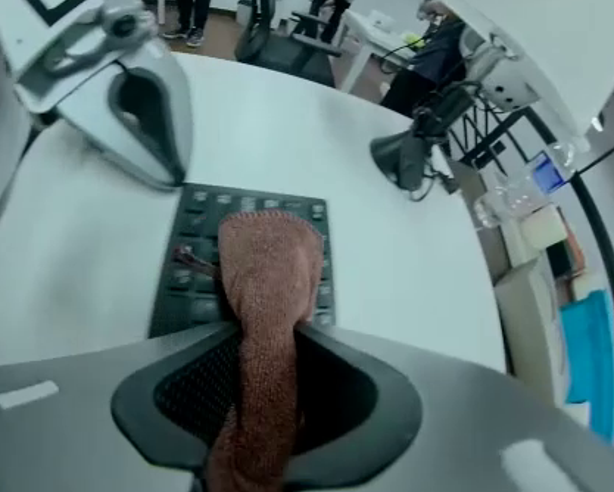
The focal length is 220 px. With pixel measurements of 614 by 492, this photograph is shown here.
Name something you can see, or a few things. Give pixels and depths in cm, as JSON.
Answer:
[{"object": "reddish-brown terry wiping cloth", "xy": [267, 285], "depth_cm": 11.1}]

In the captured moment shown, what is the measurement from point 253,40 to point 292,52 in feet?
0.836

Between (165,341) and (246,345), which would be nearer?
(165,341)

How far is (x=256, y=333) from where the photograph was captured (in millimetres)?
99

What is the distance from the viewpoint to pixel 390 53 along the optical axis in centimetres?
79.1

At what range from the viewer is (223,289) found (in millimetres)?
136

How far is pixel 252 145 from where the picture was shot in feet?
0.700

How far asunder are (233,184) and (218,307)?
11.1 centimetres

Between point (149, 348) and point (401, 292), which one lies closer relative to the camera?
point (149, 348)

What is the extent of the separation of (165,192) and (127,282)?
0.261 ft

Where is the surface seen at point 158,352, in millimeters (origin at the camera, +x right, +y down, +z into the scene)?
(-50, 39, 64)

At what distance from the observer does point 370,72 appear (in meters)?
2.456

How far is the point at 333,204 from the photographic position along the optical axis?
8.92 inches

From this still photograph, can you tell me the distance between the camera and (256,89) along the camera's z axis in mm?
255

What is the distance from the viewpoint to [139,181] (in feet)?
0.490

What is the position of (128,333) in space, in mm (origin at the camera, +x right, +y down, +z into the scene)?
(-114, 63, 115)

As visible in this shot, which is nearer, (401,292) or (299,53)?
(401,292)

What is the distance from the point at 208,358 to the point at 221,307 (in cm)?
5.8
